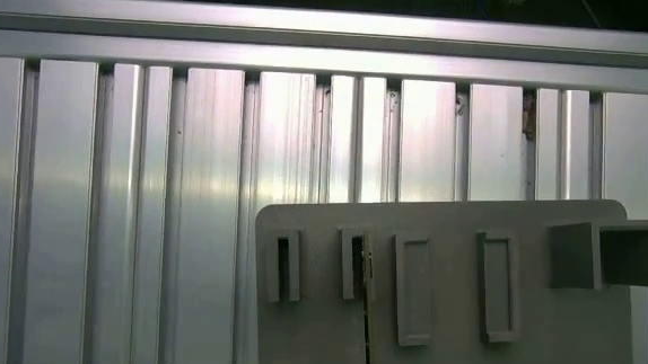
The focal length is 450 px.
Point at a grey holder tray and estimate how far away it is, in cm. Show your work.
Position in the image: (492, 353)
Opposite edges: (260, 349), (630, 344)
Size in the image = √((630 − 260)² + (349 − 344)²) = 370 px
Actual size ≈ 20.4 cm
Distance = focal length × actual size / size in the image = 450 × 20.4 / 370 = 24.8 cm
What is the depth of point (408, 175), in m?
0.251
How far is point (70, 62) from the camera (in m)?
0.243
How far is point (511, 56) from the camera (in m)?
0.260
